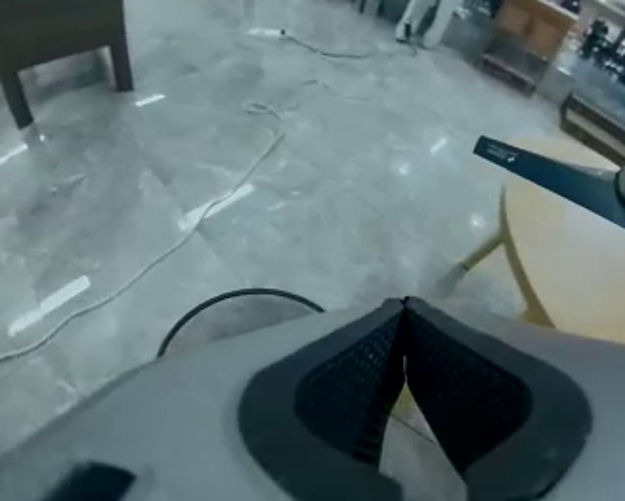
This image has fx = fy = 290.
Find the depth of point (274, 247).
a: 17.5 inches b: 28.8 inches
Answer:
b: 28.8 inches
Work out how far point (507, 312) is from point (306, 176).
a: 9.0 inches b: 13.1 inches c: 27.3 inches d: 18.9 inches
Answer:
c: 27.3 inches
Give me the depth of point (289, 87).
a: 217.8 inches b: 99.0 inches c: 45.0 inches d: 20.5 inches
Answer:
c: 45.0 inches
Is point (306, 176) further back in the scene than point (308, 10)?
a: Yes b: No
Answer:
b: No
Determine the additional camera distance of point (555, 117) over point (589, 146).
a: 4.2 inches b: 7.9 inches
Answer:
b: 7.9 inches
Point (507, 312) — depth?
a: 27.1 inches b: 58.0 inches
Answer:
a: 27.1 inches
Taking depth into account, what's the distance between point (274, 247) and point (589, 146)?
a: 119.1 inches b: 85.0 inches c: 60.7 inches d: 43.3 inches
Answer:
b: 85.0 inches
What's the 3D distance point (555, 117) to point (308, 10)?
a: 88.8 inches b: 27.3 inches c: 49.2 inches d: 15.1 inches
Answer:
a: 88.8 inches
